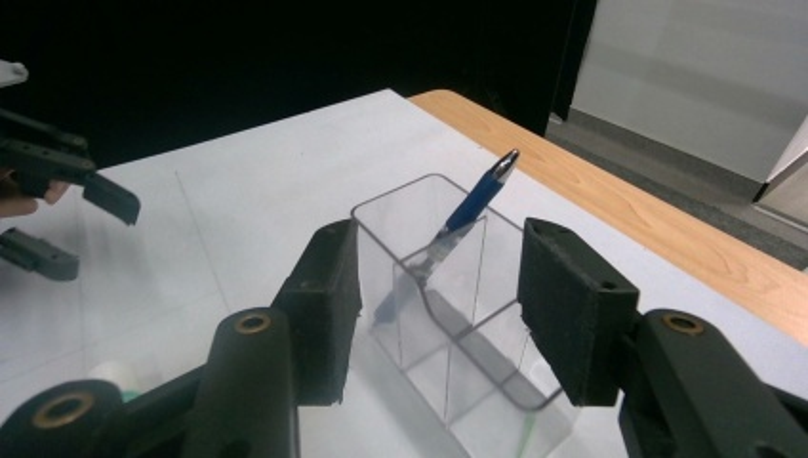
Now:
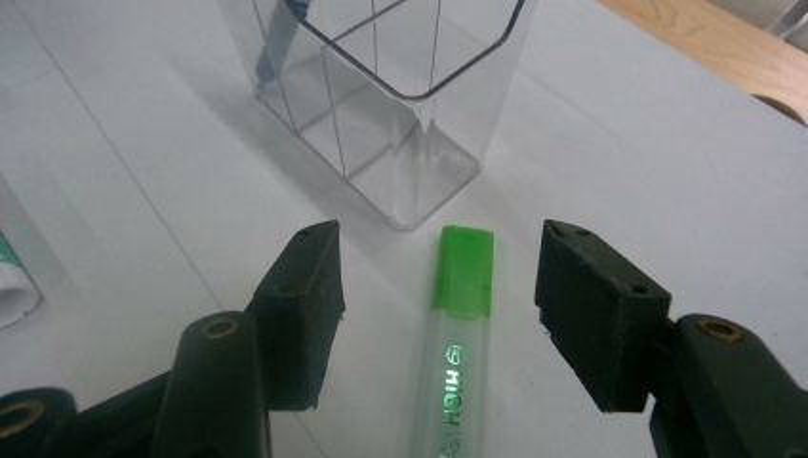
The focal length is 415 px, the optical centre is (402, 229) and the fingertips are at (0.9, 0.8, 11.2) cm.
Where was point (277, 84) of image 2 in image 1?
[395, 328]
